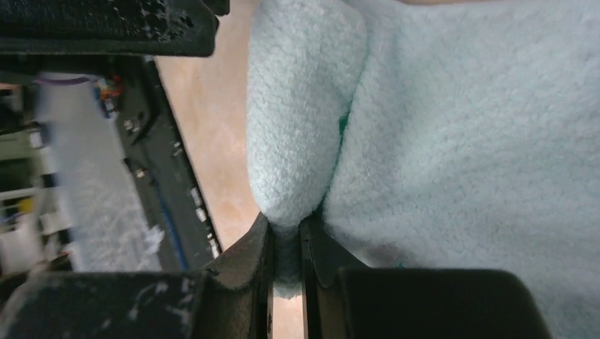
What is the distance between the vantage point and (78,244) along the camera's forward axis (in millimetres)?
554

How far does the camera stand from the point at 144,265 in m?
0.347

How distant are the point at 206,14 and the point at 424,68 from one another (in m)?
0.075

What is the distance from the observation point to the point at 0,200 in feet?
7.658

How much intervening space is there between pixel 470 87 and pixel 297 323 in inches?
6.69

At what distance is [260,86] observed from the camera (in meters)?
0.108

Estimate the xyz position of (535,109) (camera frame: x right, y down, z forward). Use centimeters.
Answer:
(6.8, -1.8, 8.8)

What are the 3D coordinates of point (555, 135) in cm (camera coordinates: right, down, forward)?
(7.3, -1.0, 8.6)

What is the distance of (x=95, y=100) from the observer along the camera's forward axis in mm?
372

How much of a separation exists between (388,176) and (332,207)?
2.5 cm

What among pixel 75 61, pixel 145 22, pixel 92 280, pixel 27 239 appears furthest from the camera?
pixel 27 239

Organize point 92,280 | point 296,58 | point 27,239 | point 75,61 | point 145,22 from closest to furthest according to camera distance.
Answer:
1. point 92,280
2. point 145,22
3. point 296,58
4. point 75,61
5. point 27,239

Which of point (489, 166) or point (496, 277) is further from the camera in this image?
point (489, 166)

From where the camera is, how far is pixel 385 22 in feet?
0.377

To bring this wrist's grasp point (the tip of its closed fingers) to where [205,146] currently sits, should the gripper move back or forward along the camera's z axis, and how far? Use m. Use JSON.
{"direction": "forward", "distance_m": 0.085}

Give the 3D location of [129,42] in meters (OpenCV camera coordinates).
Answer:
(-0.047, -0.035, 0.082)

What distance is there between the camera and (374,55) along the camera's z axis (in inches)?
4.47

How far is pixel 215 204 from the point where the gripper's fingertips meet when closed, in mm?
109

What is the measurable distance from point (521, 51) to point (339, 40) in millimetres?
55

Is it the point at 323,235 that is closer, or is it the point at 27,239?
the point at 323,235

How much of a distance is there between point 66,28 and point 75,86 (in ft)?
1.433

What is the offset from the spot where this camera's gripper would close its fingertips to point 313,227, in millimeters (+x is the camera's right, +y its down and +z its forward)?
(9, 0, -36)

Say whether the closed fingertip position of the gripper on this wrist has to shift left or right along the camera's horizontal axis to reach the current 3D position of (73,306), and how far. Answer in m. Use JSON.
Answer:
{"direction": "left", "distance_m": 0.019}

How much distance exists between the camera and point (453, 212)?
0.352 ft

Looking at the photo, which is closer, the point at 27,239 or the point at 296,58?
the point at 296,58

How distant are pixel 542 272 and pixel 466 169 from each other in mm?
38

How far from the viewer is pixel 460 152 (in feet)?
0.334
